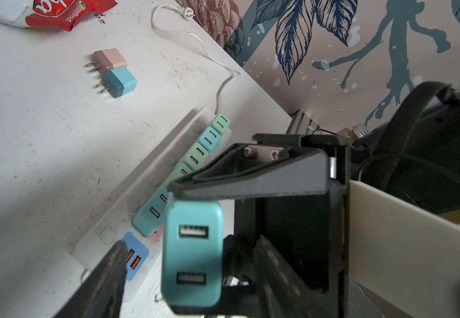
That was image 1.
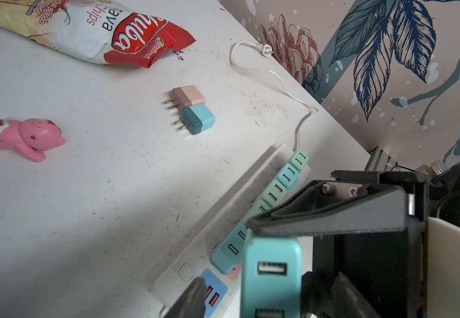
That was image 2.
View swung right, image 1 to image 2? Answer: no
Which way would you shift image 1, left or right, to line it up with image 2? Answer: right
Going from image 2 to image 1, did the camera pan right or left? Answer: right
